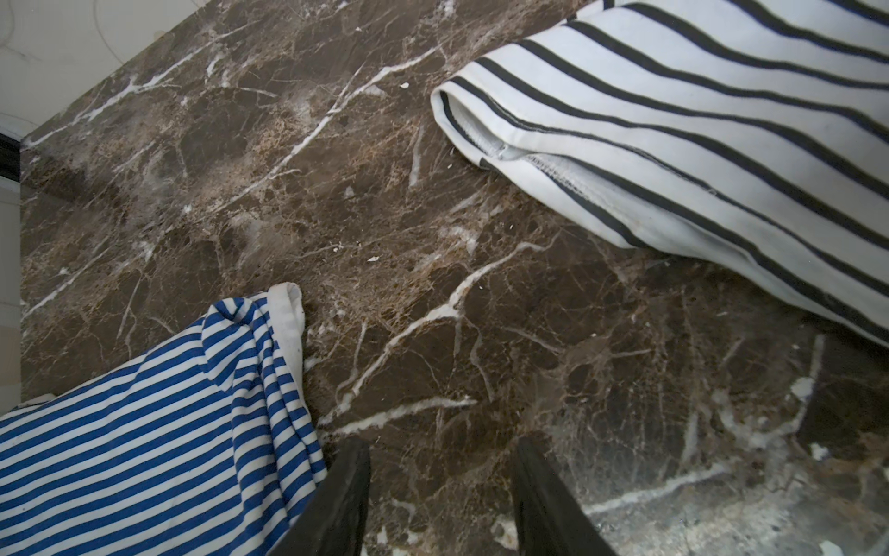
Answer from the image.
the striped cloth at (x=171, y=460) left/right from fingers:
Left 150mm
the striped cloth at (x=171, y=460) depth from viewpoint:
173mm
vertical error from the tool axis to the striped cloth at (x=171, y=460), wrist view:
Down 75mm
